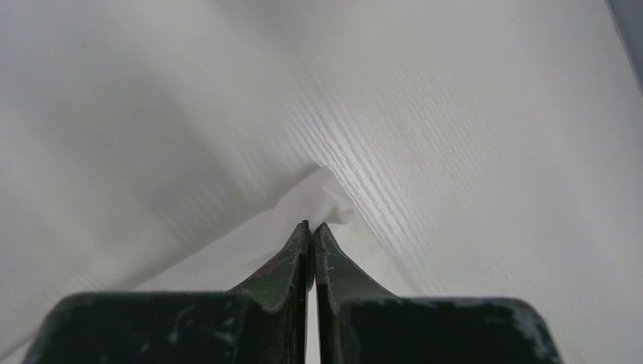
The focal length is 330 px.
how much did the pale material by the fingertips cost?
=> Can't tell from a photo.
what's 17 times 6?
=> 17 times 6 is 102.
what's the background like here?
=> It's a pale, greyish-white surface with faint fine lines and some soft shadows.
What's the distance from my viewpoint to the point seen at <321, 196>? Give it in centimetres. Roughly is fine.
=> About 19 cm from the camera.
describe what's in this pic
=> A close-up from a gripper camera, with two dark gripper fingers at the bottom meeting at a fold of pale, soft-looking material against a light background.
